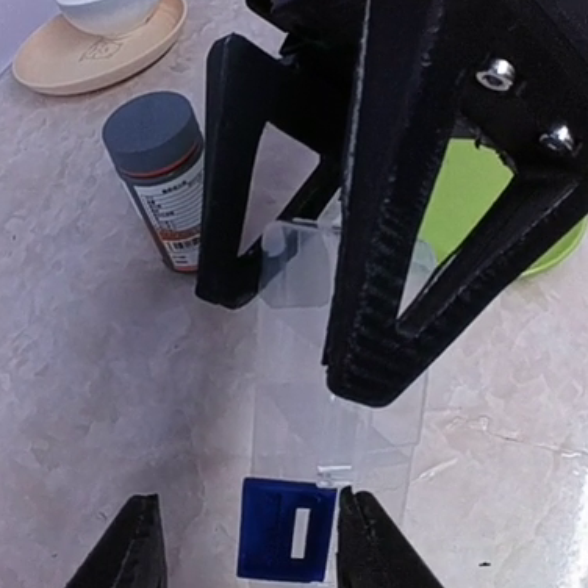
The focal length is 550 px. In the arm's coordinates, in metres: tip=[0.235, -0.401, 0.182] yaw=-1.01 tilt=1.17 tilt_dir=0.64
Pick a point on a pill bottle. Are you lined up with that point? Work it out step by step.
Pill bottle: pixel (152, 136)
Going straight down, the gripper lands at: (253, 521)
Offset right in the image ≈ -0.059 m
Offset up in the image ≈ 0.201 m
Image right, in the arm's axes = (cos(yaw), sin(yaw)) = (cos(-1.01), sin(-1.01)) = (0.532, -0.847)
Image up, in the arm's axes = (-sin(yaw), cos(yaw)) = (0.847, 0.532)
Move = offset right × image right + offset up × image up = -0.059 × (0.532, -0.847) + 0.201 × (0.847, 0.532) = (0.139, 0.157) m
Target = tip + move = (0.235, -0.401) + (0.139, 0.157) = (0.374, -0.244) m
Distance to move = √(0.139² + 0.157²) = 0.210 m
Lined up (within 0.02 m)? 0.210 ≥ 0.02, so no
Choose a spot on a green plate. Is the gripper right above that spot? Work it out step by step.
Green plate: pixel (471, 180)
Going straight down, the gripper lands at: (253, 521)
Offset right in the image ≈ 0.128 m
Offset up in the image ≈ 0.237 m
Image right, in the arm's axes = (cos(yaw), sin(yaw)) = (cos(-1.01), sin(-1.01)) = (0.532, -0.847)
Image up, in the arm's axes = (-sin(yaw), cos(yaw)) = (0.847, 0.532)
Move = offset right × image right + offset up × image up = 0.128 × (0.532, -0.847) + 0.237 × (0.847, 0.532) = (0.269, 0.018) m
Target = tip + move = (0.235, -0.401) + (0.269, 0.018) = (0.504, -0.383) m
Distance to move = √(0.269² + 0.018²) = 0.270 m
Lined up (within 0.02 m)? 0.270 ≥ 0.02, so no
